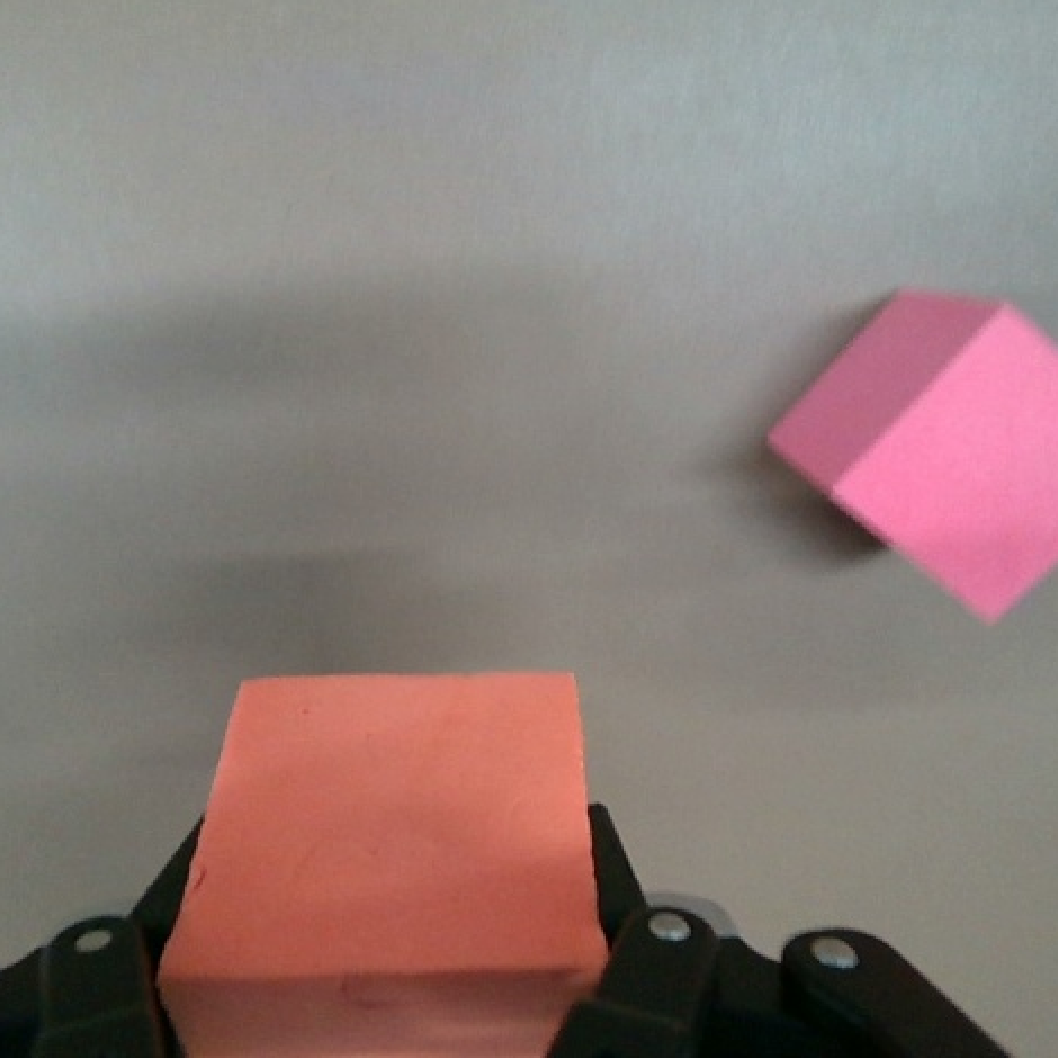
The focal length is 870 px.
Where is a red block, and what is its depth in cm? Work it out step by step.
Location: (975, 451)
Edges: (885, 541), (1056, 347)
Size in pixels = sqrt((1056 - 885)**2 + (541 - 347)**2) = 259 px
Real size ~ 6.0 cm
Depth = focal length * real size / size in pixels = 870 * 6.0 / 259 = 20.2 cm
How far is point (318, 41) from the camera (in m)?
0.248
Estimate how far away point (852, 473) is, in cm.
21.9
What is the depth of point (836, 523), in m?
0.285
